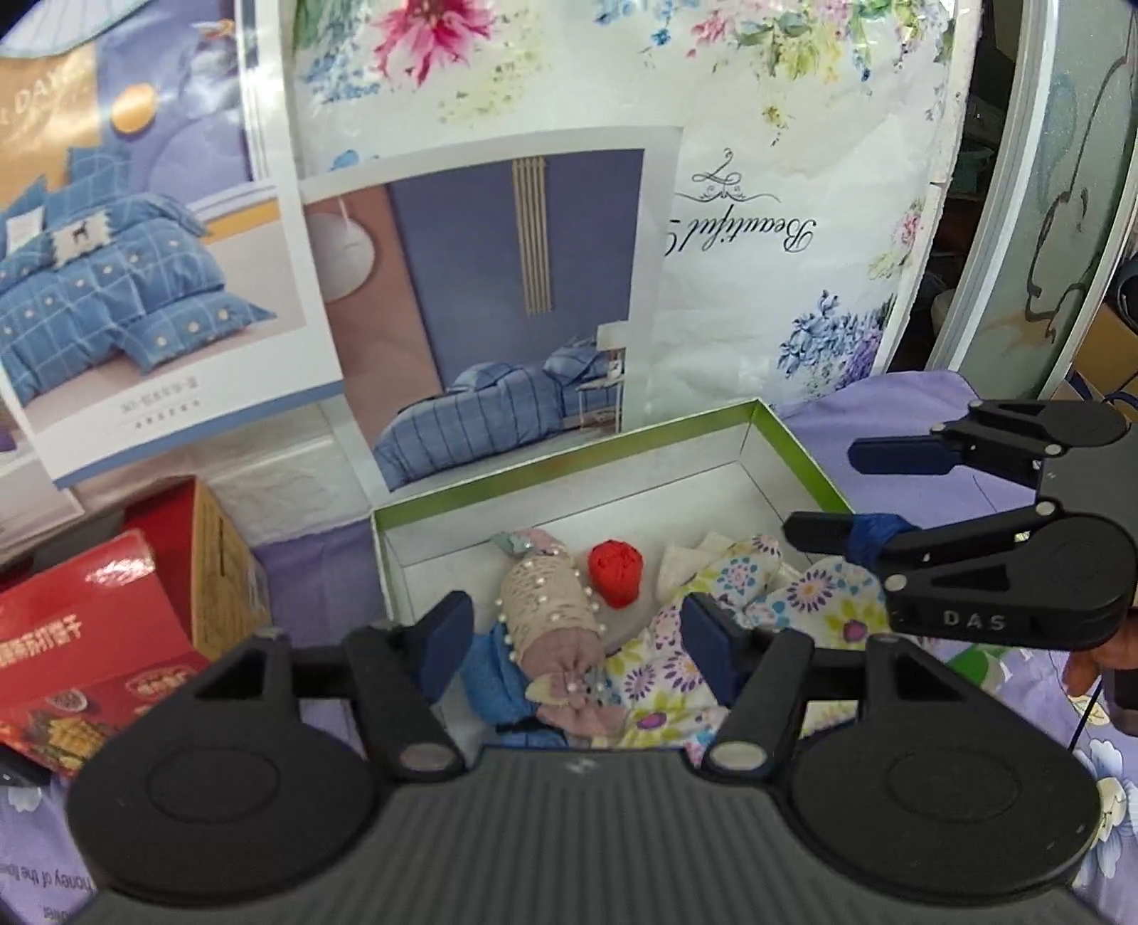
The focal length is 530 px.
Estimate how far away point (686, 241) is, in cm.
30.7
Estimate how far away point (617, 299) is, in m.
0.293
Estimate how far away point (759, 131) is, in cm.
26.4
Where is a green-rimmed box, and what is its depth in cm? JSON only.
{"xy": [569, 463], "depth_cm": 34.0}
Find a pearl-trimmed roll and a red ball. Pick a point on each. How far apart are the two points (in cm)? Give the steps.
Pearl-trimmed roll: pixel (551, 598), depth ≈ 28.8 cm
Red ball: pixel (614, 573), depth ≈ 32.3 cm
Difference across the image ≈ 3.8 cm
Depth difference = 32.3 - 28.8 = 3.5 cm
Straight-line distance = √(difference across the image² + depth difference²) = √(3.8² + 3.5²) = 5.2 cm
